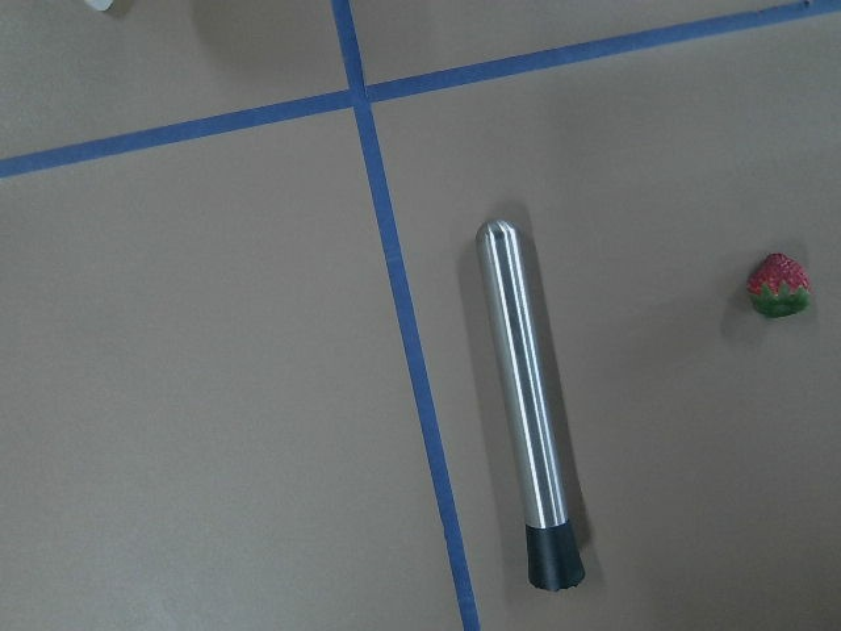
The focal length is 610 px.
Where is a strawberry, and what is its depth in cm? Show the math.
Pixel: (778, 285)
Endpoints: (767, 257), (790, 315)
Span in the image = √((790 - 767)² + (315 - 257)²) = 62 px
True span ≈ 3.5 cm
Distance from the camera = focal length · true span / span in the image = 610 · 3.5 / 62 = 34.4 cm
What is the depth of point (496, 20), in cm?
34.4
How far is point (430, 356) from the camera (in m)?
0.35
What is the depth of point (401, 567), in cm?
36.2
